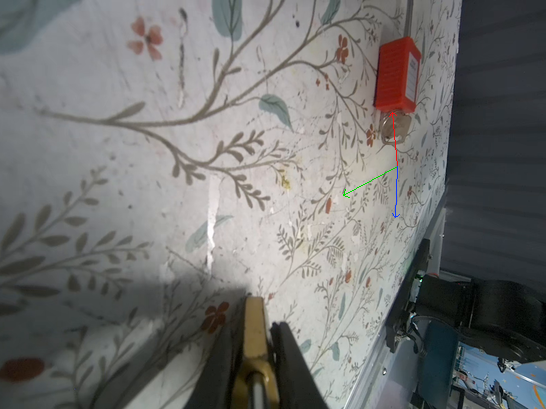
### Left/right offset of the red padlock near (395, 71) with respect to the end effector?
Best guess: 0.11 metres to the right.

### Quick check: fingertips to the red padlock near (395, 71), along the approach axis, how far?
Approximately 0.14 metres.

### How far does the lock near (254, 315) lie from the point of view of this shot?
Roughly 0.10 metres from the viewpoint.

